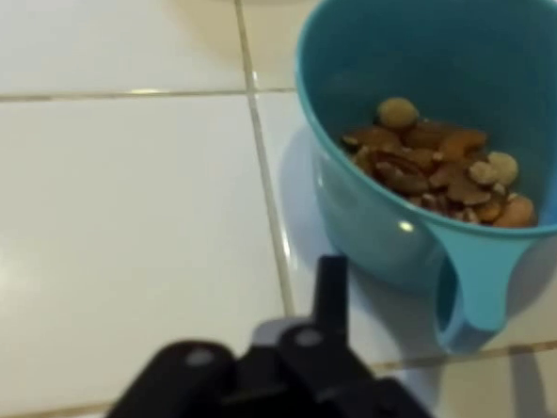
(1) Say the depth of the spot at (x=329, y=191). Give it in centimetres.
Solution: 19.4 cm
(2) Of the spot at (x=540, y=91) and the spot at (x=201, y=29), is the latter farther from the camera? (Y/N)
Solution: Y
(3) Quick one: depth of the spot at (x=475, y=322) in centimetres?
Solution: 14.3 cm
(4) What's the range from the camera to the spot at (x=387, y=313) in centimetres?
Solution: 20.8 cm
